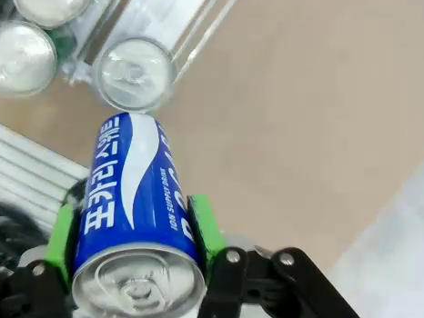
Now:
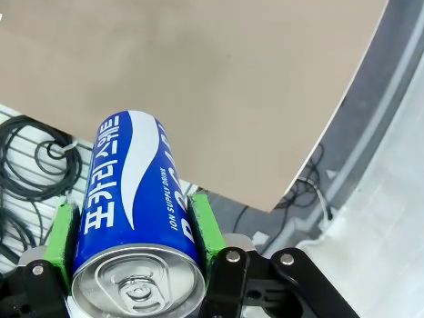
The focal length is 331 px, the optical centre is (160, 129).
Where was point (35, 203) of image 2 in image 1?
hidden
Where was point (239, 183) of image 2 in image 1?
[312, 249]
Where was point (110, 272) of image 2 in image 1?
moved
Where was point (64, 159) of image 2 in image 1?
hidden
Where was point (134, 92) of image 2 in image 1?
[259, 184]
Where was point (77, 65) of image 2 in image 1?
[217, 159]
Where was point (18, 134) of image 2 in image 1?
hidden
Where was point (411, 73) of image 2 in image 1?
hidden
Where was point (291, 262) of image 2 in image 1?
on the gripper
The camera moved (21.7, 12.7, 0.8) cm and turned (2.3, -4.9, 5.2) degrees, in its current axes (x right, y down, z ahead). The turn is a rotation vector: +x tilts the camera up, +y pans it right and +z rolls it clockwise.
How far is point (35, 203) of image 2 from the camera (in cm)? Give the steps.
Match in image 1: hidden, so can't triangulate
Depth ≈ 62.0 cm
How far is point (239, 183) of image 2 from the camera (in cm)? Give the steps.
Match in image 1: (312, 249)
Lens distortion: too large to triangulate
Depth ≈ 47.9 cm
